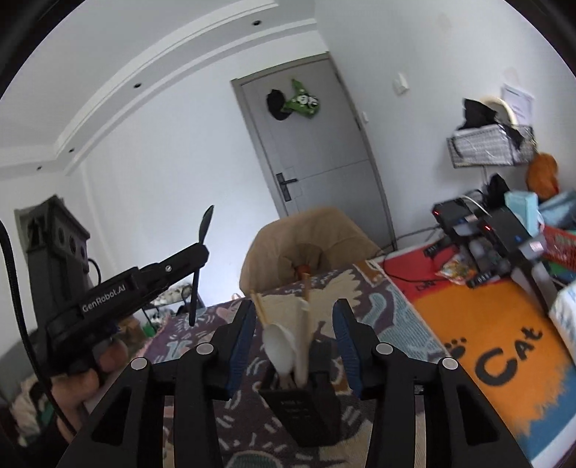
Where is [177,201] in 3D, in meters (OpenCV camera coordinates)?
(-0.961, -0.295, 1.812)

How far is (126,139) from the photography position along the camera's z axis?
5.554ft

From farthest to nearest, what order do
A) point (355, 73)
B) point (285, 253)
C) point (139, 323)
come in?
1. point (139, 323)
2. point (355, 73)
3. point (285, 253)

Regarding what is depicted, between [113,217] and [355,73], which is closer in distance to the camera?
[355,73]

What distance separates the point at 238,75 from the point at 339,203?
1390mm

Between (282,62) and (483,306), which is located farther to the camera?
(282,62)

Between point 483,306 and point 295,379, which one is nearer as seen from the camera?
point 295,379

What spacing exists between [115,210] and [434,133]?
2627 millimetres

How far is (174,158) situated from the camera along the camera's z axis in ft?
5.67

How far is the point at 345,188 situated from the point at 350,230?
110.7cm

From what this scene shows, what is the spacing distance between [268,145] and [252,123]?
0.771 feet

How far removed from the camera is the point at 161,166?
1.75 metres

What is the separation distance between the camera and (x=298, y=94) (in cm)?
151.1

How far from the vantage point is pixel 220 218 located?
1.83 meters

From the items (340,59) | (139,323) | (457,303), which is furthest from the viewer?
(139,323)

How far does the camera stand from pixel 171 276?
16.3cm

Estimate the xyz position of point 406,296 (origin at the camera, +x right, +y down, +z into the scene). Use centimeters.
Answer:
(23.4, 12.1, 39.5)

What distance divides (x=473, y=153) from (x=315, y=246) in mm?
602

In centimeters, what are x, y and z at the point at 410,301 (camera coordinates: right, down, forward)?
(23.3, 12.6, 37.7)

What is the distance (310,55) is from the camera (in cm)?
148.7

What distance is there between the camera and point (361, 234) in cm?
70.6

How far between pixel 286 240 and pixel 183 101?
1.68 metres

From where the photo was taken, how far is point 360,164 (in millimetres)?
1694
